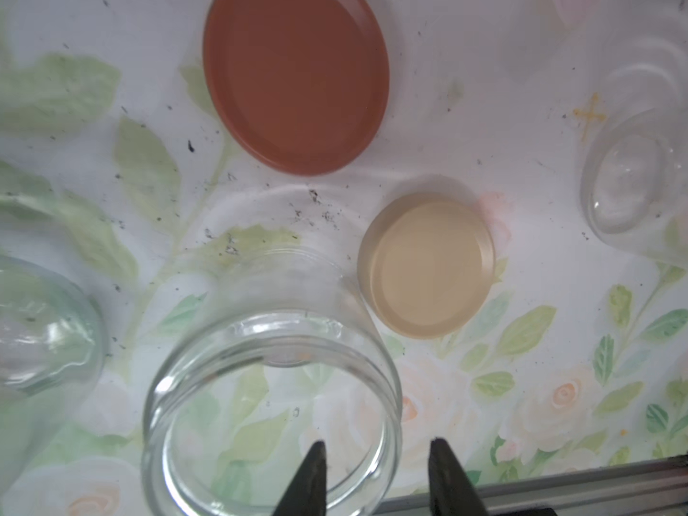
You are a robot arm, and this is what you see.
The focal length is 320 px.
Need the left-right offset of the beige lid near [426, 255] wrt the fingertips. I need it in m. 0.027 meters to the right
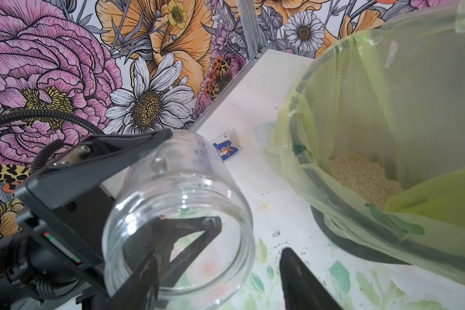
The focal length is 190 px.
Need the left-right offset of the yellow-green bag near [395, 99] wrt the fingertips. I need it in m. 0.221 meters to the right
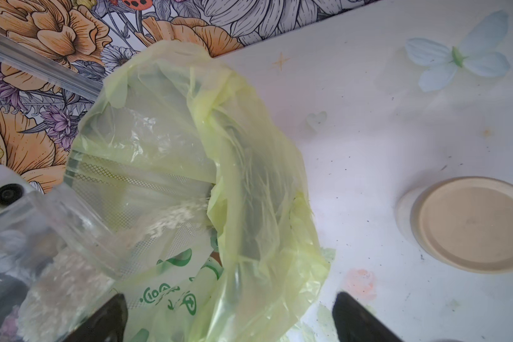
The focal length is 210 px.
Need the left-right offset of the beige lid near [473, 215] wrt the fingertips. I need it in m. 0.219 meters to the right
